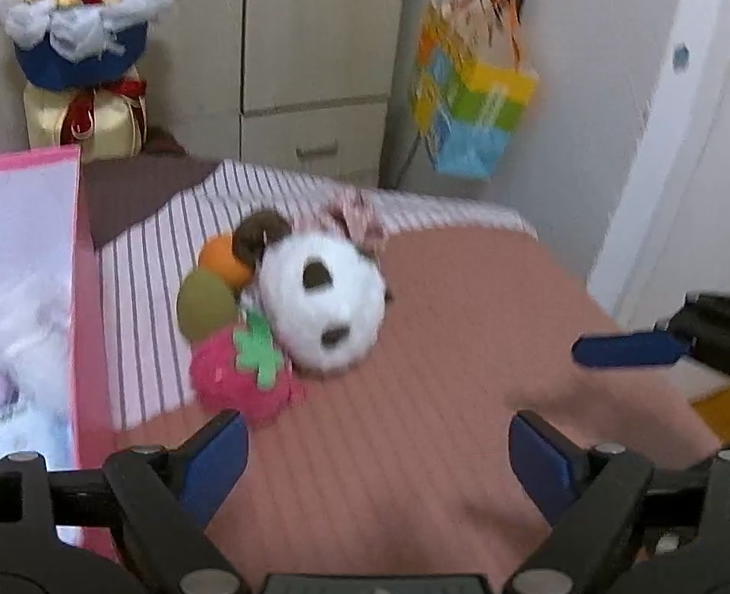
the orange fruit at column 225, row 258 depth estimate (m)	0.364
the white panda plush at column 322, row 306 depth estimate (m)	0.322
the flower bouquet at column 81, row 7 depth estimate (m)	0.577
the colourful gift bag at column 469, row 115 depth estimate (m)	0.807
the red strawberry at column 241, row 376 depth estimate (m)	0.302
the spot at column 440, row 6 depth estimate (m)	0.850
